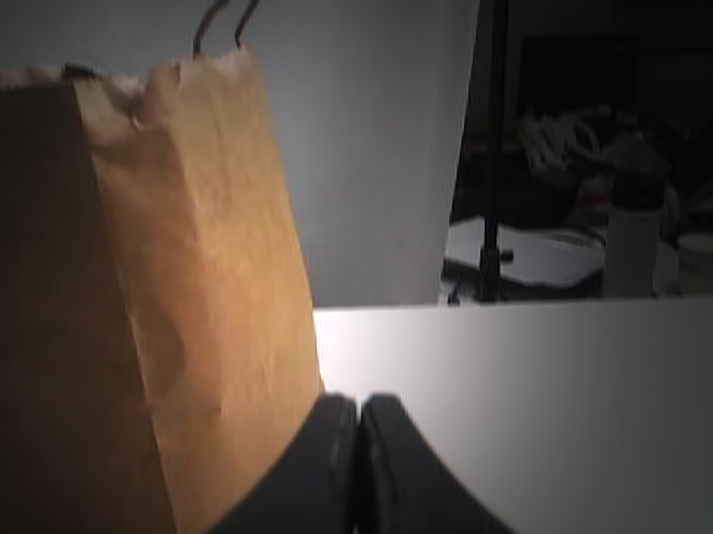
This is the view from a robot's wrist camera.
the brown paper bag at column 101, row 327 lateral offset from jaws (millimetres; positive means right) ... -87
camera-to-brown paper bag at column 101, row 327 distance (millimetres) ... 256
